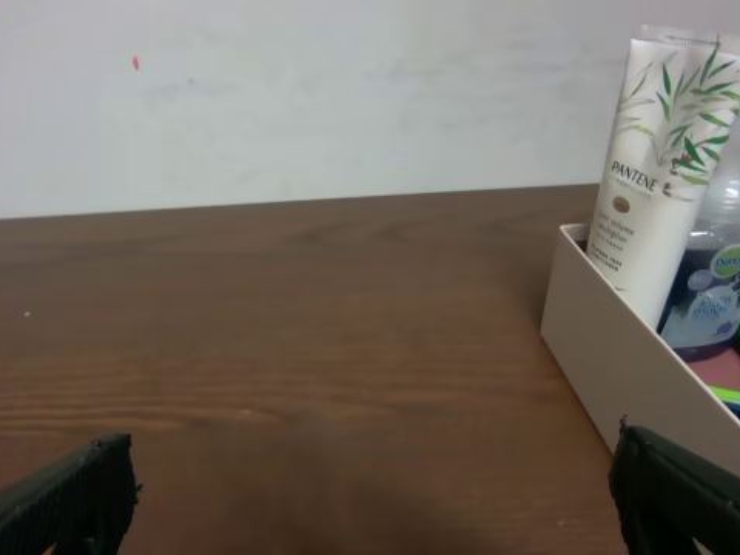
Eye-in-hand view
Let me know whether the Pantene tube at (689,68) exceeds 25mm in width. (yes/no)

yes

